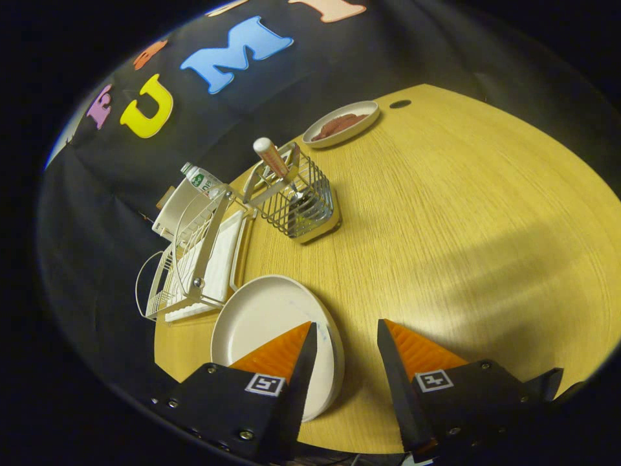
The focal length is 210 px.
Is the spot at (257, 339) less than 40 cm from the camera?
Yes.
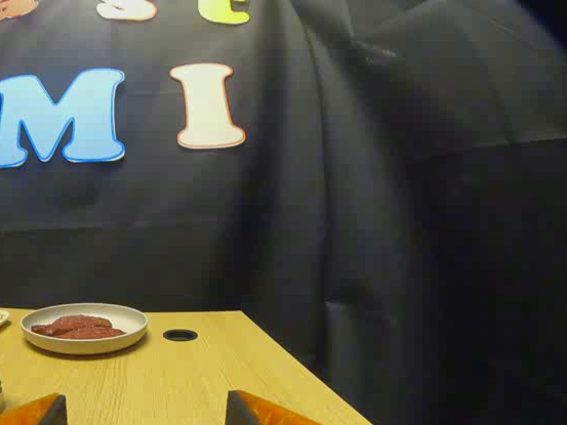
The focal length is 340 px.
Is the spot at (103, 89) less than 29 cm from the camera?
No.
